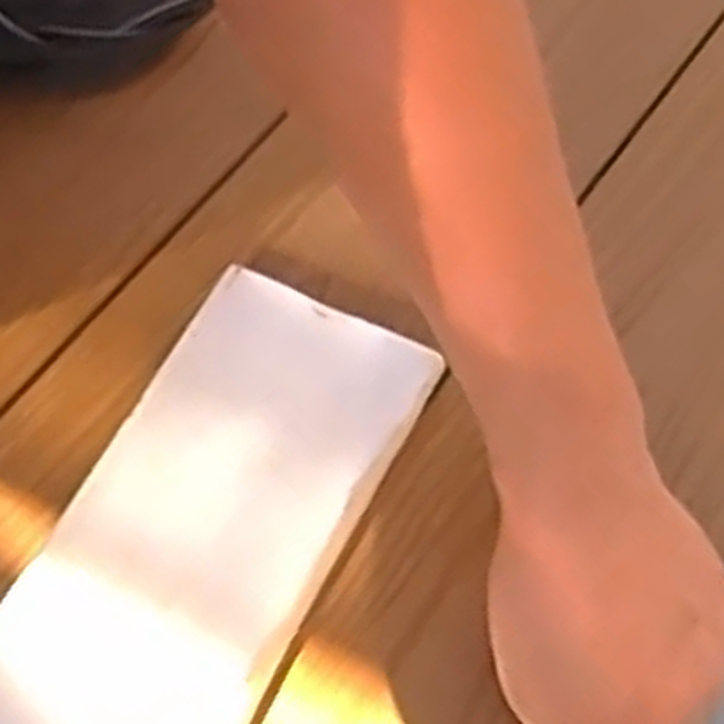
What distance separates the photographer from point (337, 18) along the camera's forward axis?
0.308 metres

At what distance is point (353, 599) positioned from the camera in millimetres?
462

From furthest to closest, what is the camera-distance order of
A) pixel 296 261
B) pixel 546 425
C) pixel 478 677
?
pixel 296 261 > pixel 478 677 > pixel 546 425

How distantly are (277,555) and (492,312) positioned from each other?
15.4 cm

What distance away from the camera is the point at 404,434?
465mm

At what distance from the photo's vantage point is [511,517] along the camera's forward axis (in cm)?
36.8

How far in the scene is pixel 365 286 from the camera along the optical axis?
505mm

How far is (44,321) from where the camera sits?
1.710 ft

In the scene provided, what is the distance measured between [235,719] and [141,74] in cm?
30.9

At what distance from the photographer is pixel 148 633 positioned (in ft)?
1.455

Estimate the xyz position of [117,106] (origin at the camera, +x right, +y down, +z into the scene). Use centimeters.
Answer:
(-11.8, -12.4, 56.4)

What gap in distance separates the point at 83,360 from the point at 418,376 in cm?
14.7

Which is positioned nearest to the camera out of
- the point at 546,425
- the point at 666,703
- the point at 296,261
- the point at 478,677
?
the point at 546,425

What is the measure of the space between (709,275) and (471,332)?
0.703 ft

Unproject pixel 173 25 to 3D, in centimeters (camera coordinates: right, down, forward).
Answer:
(-8.1, -14.4, 49.3)

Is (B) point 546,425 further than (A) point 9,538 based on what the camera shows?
No

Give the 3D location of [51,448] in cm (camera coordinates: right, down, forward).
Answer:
(-12.6, 3.4, 49.6)

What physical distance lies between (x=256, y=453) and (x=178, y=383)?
0.047 metres

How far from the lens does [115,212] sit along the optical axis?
55.0cm

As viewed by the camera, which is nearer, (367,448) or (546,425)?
(546,425)

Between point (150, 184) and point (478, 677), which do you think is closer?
point (478, 677)

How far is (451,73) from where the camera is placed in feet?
1.069

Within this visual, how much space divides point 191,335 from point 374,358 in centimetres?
7.9
